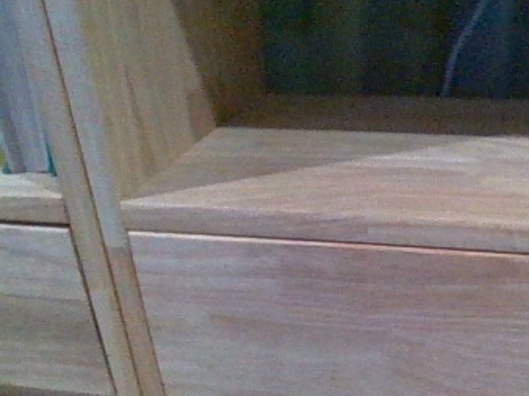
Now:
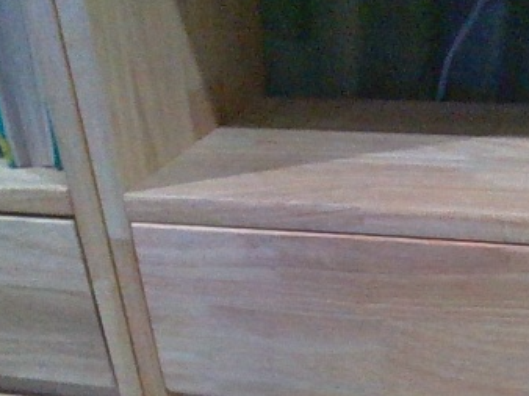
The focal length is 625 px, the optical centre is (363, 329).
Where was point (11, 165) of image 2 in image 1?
[5, 170]
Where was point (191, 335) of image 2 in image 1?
[191, 345]
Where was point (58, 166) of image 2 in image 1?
[52, 172]
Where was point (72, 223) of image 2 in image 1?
[68, 231]
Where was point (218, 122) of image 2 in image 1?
[217, 122]
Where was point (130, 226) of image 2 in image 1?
[127, 234]
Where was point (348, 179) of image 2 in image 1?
[351, 184]
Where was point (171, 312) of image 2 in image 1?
[170, 321]
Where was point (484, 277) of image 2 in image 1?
[492, 288]
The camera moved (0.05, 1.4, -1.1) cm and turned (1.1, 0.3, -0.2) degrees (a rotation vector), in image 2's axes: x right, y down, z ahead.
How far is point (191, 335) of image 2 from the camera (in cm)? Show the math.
Same point in image 1: (191, 345)
Lens distortion: small
With the camera's turn undone = (191, 345) rotated by (-1.1, -0.3, 0.2) degrees = (187, 356)
Shift in y = 356 - 335 = 21 px
Pixels from centre = 356 - 329 = 27 px
Depth = (focal length × move down - pixels from centre × move ahead) / shift = (625 × 1.4 - 27 × (-1.1)) / 21 = (875 - (-29.7)) / 21 = 904.7 / 21 = 43.1 cm
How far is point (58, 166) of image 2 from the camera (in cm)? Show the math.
Same point in image 1: (52, 172)
Lens distortion: small
With the camera's turn undone = (52, 172) rotated by (-1.1, -0.3, 0.2) degrees = (50, 183)
Shift in y = 183 - 166 = 17 px
Pixels from centre = 183 - 329 = -146 px
Depth = (focal length × move down - pixels from centre × move ahead) / shift = (625 × 1.4 - (-146) × (-1.1)) / 17 = (875 - 160.6) / 17 = 714.4 / 17 = 42.0 cm
